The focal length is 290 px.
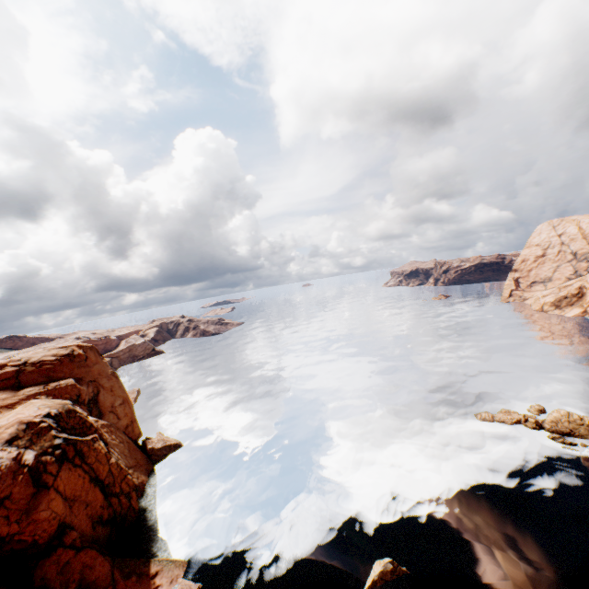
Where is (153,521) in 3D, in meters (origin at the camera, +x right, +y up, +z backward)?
(-16.23, -26.07, -33.84)

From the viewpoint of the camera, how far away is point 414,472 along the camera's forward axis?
34656mm

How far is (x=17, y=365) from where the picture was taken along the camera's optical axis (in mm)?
42156

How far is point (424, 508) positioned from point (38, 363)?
54.3m

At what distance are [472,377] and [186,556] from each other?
173ft

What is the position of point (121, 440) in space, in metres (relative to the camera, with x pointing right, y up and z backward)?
(-25.33, -21.30, -43.00)

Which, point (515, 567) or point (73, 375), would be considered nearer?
point (515, 567)

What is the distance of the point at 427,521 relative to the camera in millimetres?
28219

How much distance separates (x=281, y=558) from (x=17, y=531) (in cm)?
2136

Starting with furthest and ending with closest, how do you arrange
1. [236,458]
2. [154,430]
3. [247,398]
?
[247,398], [154,430], [236,458]

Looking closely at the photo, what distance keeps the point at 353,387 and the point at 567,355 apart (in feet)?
139

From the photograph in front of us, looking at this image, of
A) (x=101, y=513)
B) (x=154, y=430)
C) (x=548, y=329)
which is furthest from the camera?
(x=548, y=329)

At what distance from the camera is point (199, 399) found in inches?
2660

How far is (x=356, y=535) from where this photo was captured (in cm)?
2808

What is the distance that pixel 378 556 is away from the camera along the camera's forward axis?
84.5 feet

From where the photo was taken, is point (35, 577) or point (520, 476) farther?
point (520, 476)

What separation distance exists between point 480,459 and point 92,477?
141 feet

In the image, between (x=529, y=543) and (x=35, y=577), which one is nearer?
(x=35, y=577)

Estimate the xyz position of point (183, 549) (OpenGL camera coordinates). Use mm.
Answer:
(-11150, -25677, -29609)

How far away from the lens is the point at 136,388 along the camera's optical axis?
7744 centimetres

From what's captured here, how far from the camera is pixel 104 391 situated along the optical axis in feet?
164

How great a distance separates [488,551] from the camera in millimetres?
24594

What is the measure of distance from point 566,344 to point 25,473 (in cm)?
9008
